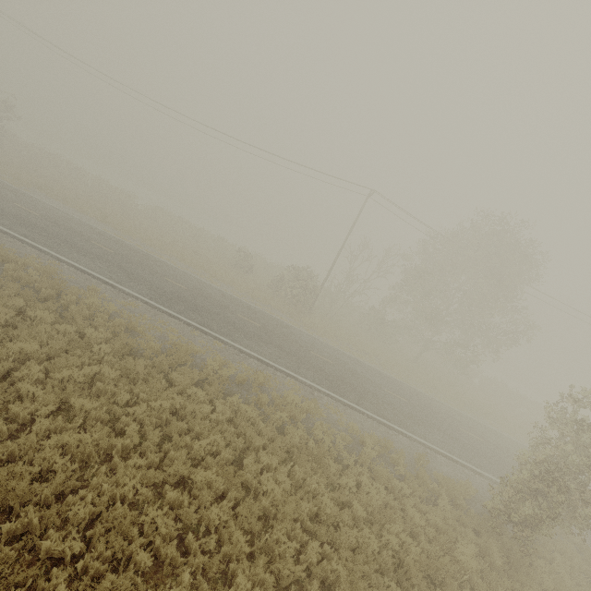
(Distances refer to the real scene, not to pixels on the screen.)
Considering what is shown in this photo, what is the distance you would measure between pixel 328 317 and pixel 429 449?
15418 millimetres

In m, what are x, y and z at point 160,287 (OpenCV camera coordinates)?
(-7.50, -0.44, 16.39)

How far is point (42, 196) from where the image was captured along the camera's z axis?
22.9 metres

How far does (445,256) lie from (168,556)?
28.6 meters

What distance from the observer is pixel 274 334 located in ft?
58.3

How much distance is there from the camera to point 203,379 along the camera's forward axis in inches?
436

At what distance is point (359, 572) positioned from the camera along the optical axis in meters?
6.76

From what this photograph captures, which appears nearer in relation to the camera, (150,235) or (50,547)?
(50,547)

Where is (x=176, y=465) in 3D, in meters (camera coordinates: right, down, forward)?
(-2.80, 4.03, 6.98)

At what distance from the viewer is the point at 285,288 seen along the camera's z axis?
2697 cm

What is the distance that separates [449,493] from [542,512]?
9.07ft

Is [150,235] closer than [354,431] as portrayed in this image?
No

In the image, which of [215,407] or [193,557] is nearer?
[193,557]

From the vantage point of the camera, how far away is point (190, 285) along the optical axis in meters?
18.9

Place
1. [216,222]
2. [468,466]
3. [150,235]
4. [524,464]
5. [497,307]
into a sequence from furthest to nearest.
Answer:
[216,222] > [150,235] > [497,307] > [468,466] > [524,464]

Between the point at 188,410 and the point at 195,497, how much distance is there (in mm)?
2464

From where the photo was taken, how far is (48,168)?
32156mm

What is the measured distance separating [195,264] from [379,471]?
19.7 meters

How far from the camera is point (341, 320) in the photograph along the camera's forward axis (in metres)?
29.7

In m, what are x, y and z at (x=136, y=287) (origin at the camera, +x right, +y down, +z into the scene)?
(-8.15, -0.40, 15.12)

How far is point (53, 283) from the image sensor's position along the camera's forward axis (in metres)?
11.5

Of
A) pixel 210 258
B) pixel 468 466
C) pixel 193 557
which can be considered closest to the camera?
pixel 193 557
